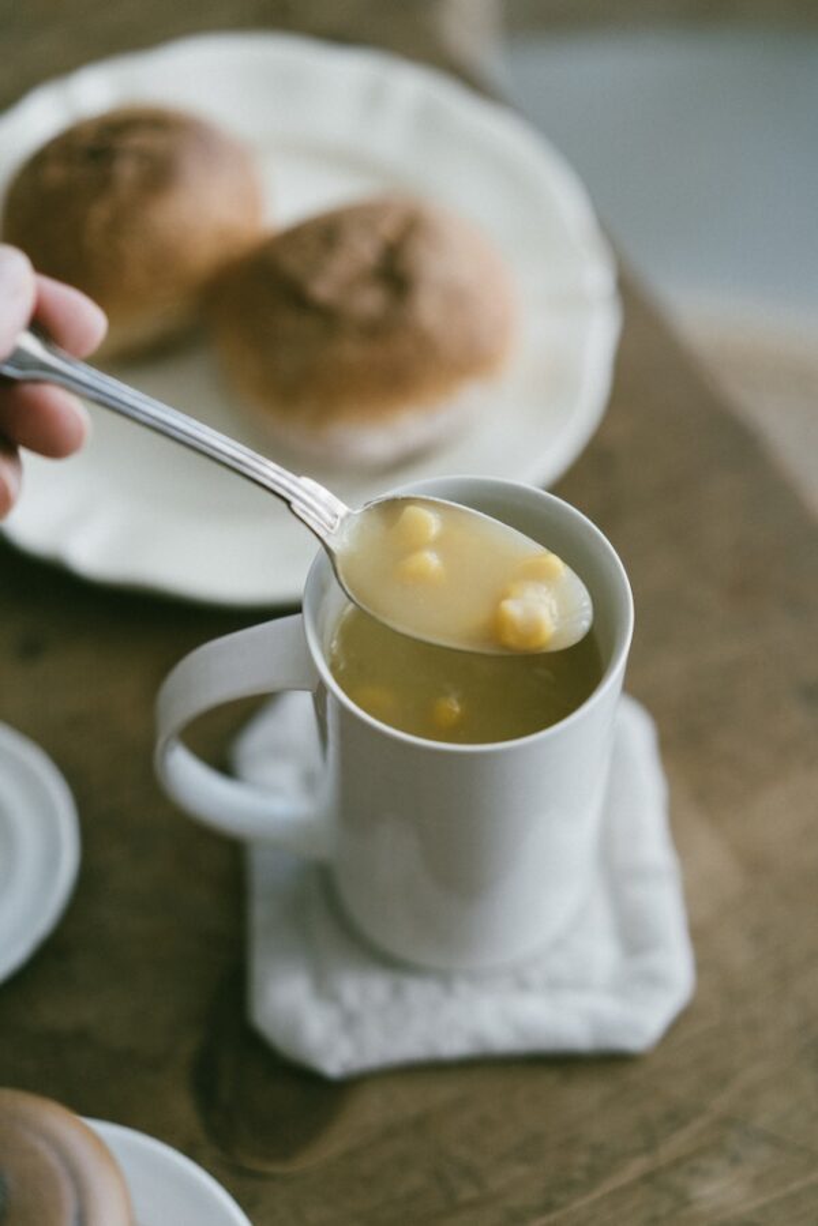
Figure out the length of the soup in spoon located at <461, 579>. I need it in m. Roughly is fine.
Around 0.06 metres, longest side.

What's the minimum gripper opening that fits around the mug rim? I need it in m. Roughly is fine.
I'd put it at 0.07 metres.

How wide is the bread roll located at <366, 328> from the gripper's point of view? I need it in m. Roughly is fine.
That'd be about 0.08 metres.

